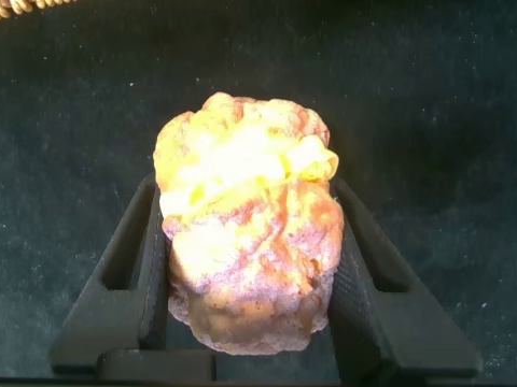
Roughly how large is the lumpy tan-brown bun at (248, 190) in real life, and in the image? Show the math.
Physical span ≈ 7.1 cm
Endpoints: (240, 98), (264, 354)
Apparent span = sqrt((264 - 240)^2 + (354 - 98)^2) = 257 px
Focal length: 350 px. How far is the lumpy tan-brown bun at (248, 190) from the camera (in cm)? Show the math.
Depth = focal length * physical span / apparent span = 350 * 7.1 / 257 = 9.7 cm
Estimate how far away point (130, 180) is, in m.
0.131
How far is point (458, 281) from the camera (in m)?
0.143
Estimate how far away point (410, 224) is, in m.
0.135
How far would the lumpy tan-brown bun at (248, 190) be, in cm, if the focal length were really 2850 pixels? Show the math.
Depth = focal length * physical span / apparent span = 2850 * 7.1 / 257 = 78.7 cm
